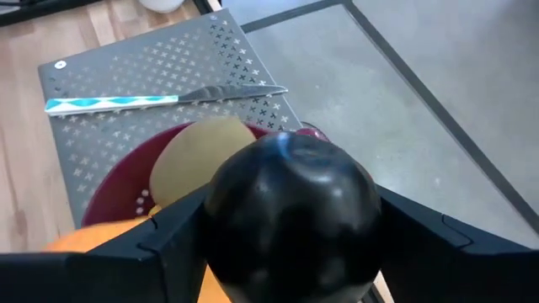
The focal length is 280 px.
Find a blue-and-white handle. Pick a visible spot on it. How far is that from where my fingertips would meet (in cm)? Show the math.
Where the fingertips would meet: pixel (294, 197), depth ≈ 10.9 cm
Blue-and-white handle: pixel (161, 100), depth ≈ 26.7 cm
Forward = object depth − fingertip depth = 26.7 − 10.9 = 15.8 cm
Right of the fingertips ≈ -11.3 cm
Down from the fingertips ≈ -6.7 cm
Distance = √(forward² + right² + down²) = √(15.8² + (-11.3)² + (-6.7)²) = 20.5 cm
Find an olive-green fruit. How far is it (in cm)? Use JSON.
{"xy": [198, 156], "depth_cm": 14.9}
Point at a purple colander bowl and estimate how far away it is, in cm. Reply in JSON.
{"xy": [110, 180], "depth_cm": 17.0}
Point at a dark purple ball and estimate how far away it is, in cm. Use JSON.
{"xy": [290, 214], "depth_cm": 6.7}
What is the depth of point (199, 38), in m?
0.308
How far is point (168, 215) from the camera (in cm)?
7.5
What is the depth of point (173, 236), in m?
0.065
